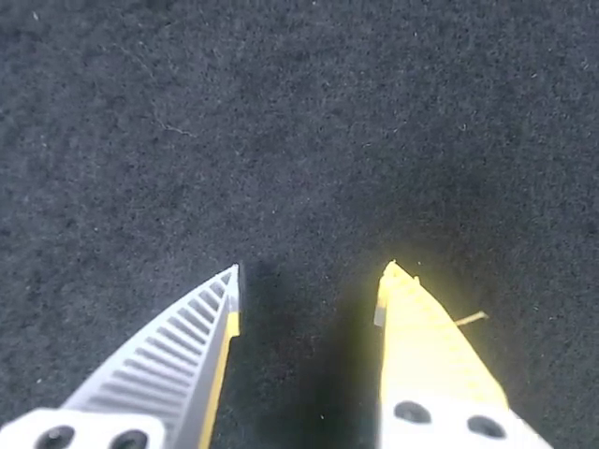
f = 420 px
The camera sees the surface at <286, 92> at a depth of 14.2 centimeters.
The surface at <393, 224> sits 15.2 centimeters from the camera.
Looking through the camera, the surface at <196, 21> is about 13.5 centimeters away.
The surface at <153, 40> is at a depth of 13.3 centimeters.
